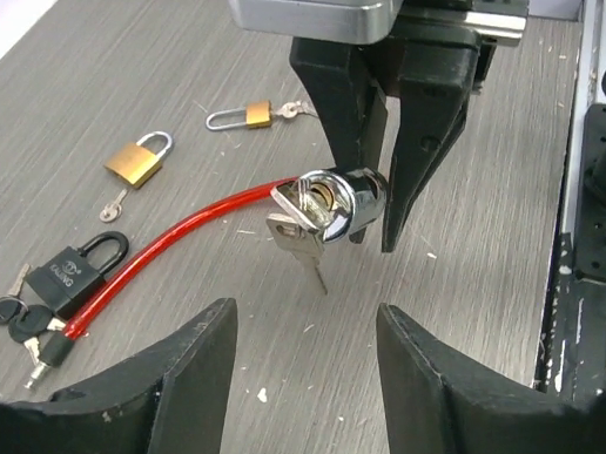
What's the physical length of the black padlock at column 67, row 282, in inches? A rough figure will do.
3
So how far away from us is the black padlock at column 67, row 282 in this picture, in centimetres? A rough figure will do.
40
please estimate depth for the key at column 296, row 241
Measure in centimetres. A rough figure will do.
15
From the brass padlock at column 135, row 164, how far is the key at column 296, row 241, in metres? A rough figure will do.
0.37
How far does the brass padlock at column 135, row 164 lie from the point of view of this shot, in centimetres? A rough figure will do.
47
